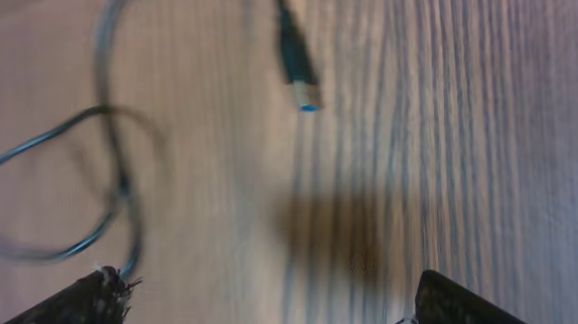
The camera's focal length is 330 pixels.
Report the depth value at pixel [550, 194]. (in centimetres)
12.6 centimetres
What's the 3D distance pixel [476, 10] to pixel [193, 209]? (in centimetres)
16.5 centimetres
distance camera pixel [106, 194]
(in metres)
0.213 metres
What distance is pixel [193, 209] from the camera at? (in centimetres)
18.7 centimetres
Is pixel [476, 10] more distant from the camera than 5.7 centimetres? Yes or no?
yes
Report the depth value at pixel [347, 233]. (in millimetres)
153 millimetres
